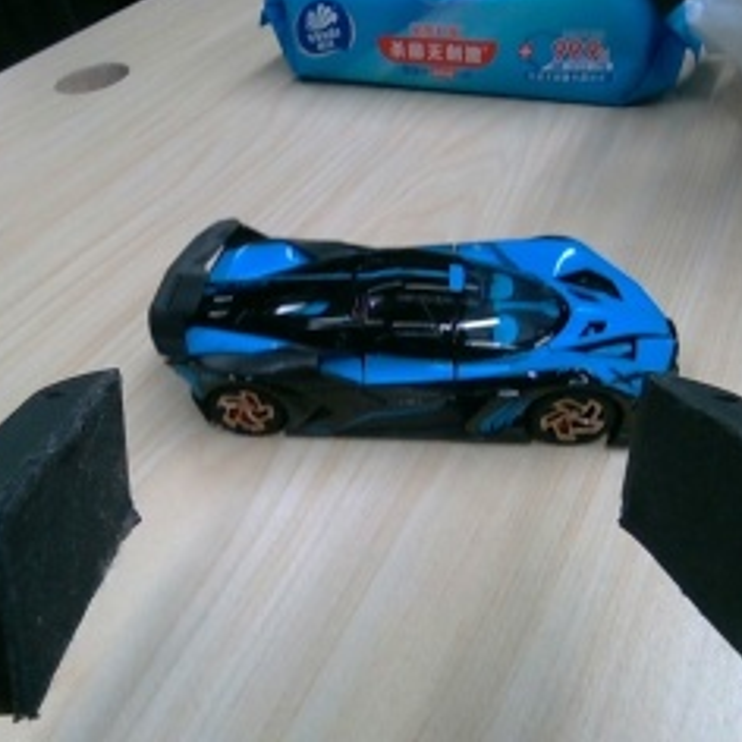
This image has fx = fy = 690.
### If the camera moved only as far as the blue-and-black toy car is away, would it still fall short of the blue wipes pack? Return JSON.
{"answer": "yes"}

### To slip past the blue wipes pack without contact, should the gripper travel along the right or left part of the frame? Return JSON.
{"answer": "left"}

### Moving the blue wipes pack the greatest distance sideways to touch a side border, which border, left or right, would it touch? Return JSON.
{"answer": "left"}

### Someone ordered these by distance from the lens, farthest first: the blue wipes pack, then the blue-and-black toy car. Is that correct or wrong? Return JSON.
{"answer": "correct"}

